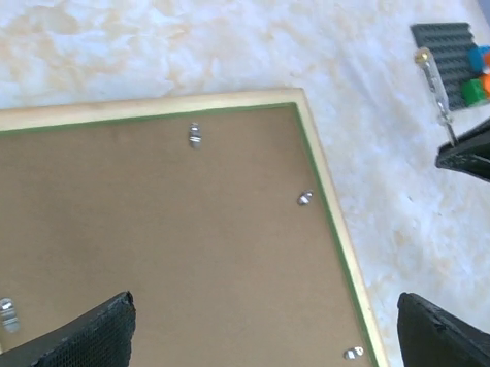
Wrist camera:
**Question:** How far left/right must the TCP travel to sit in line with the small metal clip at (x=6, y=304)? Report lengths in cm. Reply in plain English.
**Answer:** The left/right displacement of the small metal clip at (x=6, y=304) relative to the tool tip is 18.0 cm left.

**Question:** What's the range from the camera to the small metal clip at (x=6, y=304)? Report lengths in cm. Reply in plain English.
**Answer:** Seen from the camera, the small metal clip at (x=6, y=304) lies at a depth of 30.5 cm.

